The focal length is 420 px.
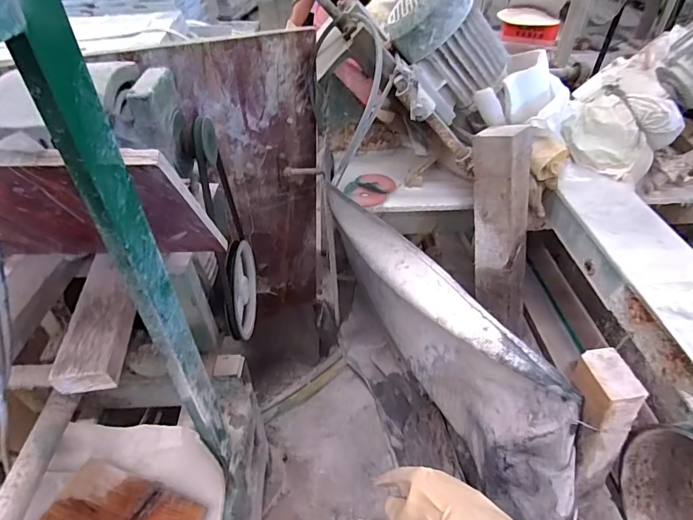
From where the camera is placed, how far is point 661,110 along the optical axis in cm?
78.2

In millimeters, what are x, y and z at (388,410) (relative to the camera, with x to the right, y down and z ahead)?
(129, 457, 1259)

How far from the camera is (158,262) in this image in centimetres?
44.8

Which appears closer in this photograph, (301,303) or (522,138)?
(522,138)

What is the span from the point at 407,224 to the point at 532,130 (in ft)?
1.200

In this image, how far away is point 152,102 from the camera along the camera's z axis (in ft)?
1.884

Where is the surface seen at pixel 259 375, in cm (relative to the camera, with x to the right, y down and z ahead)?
(-27.3, 36.3, 130.9)

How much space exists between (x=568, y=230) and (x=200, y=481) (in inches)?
31.25

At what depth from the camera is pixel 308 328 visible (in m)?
1.473

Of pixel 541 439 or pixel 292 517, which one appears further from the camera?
pixel 292 517

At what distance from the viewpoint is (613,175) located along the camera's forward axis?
825 millimetres

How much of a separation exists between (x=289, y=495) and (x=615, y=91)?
47.89 inches

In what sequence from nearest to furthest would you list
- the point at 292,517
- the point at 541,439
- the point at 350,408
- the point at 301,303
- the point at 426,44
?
the point at 541,439
the point at 426,44
the point at 292,517
the point at 350,408
the point at 301,303

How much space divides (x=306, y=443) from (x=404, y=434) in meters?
0.281

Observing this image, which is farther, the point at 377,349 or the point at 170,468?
the point at 377,349

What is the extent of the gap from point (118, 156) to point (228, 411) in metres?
0.634

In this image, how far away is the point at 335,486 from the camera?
1.102 metres

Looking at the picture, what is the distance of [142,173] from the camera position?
0.407 metres

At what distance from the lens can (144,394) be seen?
83.7 cm

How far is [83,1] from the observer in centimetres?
210.0

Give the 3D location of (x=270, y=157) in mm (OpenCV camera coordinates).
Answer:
(-191, -258, 1049)

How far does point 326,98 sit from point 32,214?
616 mm

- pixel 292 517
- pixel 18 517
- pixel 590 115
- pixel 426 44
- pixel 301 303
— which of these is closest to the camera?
pixel 18 517
